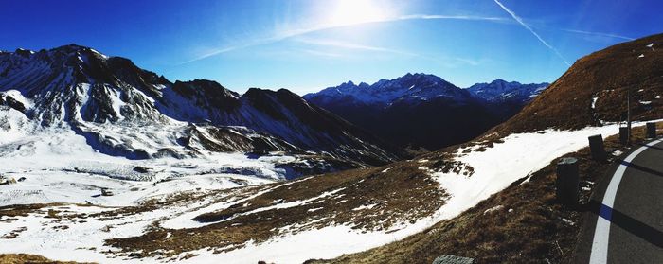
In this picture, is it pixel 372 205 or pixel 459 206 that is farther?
pixel 372 205

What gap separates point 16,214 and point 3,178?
146 feet

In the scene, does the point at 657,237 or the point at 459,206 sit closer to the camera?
the point at 657,237

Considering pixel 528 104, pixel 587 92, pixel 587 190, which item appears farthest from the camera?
pixel 528 104

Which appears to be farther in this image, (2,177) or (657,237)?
(2,177)

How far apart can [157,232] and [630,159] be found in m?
38.5

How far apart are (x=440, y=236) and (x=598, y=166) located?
7805 mm

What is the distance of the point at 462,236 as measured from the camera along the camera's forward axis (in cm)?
1019

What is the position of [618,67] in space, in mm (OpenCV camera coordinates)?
(38929, -8722, 46219)

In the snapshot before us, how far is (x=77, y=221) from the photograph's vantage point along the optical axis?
4181cm

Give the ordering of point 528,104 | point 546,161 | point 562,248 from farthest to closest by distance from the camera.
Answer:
point 528,104 > point 546,161 > point 562,248

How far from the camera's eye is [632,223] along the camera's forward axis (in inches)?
339

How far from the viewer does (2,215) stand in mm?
42312

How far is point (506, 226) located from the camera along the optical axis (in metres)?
9.34

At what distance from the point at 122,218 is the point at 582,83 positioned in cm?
6621

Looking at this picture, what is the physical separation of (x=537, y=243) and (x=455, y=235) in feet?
9.73

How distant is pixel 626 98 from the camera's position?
115 feet

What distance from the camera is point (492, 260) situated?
7.80m

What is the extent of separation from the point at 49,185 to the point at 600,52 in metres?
115

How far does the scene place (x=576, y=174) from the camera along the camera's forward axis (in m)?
9.98

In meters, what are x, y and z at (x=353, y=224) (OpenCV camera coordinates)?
(1.45, 6.06, 22.30)

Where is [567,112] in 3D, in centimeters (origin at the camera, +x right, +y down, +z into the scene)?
(2530, -213, 3653)

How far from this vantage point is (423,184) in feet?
93.3
